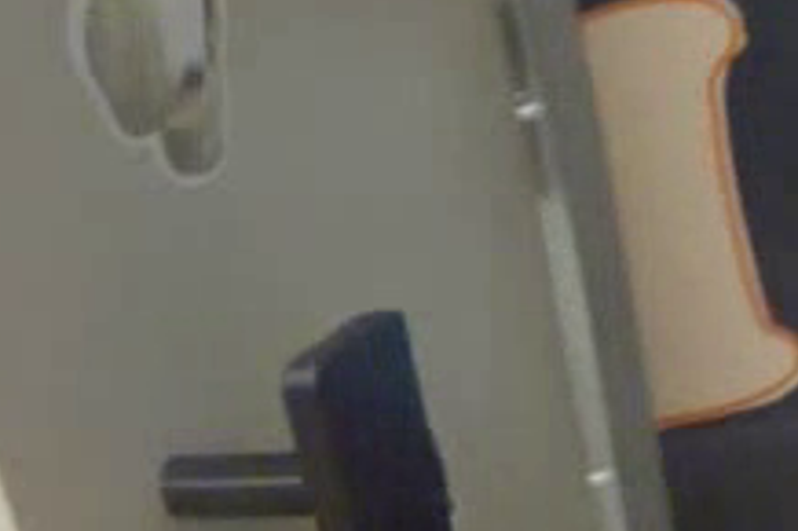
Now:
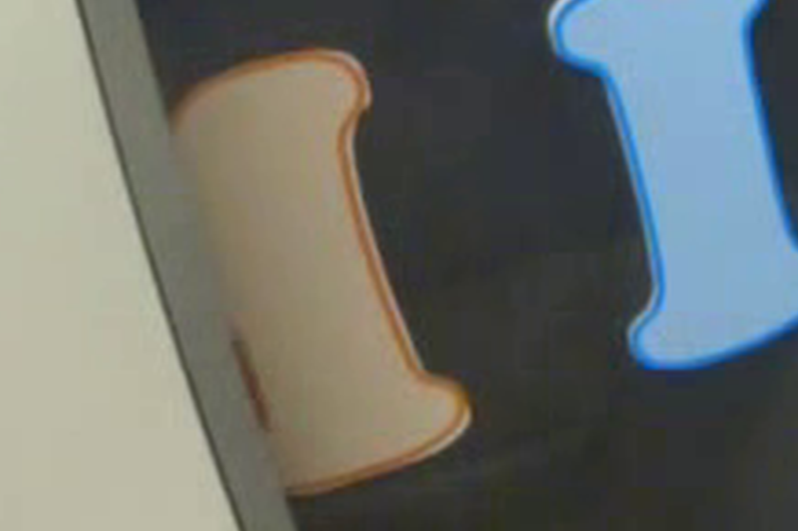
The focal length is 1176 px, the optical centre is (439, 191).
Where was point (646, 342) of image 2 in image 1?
out of view
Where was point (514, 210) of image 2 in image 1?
out of view
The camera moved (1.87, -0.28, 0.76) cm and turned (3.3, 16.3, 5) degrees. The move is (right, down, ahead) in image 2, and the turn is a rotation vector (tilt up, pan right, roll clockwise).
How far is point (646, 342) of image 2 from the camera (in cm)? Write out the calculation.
In image 1: out of view, so can't triangulate
Depth: about 71.6 cm
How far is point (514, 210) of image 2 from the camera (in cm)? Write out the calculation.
In image 1: out of view, so can't triangulate
Depth: about 70.7 cm
